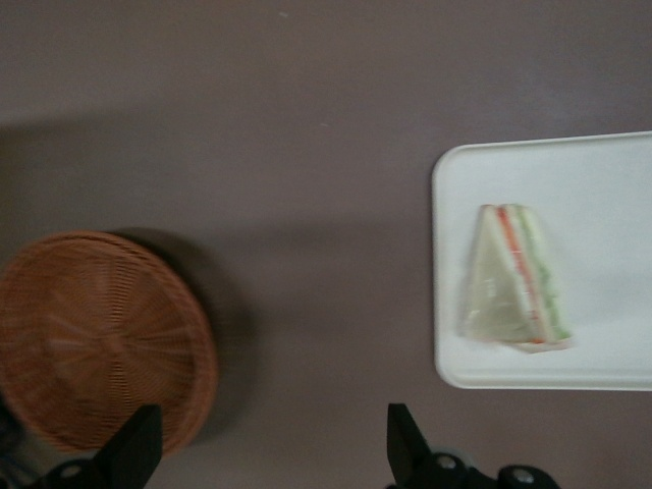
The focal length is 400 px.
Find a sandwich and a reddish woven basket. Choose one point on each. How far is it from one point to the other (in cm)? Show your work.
Sandwich: at (512, 305), depth: about 41.9 cm
Reddish woven basket: at (105, 333), depth: about 49.8 cm
Offset across the image: about 48.2 cm
Depth offset = 49.8 - 41.9 = 7.9 cm
Straight-line distance = sqrt(offset across the image^2 + depth offset^2) = sqrt(48.2^2 + 7.9^2) = 48.8 cm
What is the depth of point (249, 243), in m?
0.461
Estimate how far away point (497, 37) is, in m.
0.385
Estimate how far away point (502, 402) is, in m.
0.447
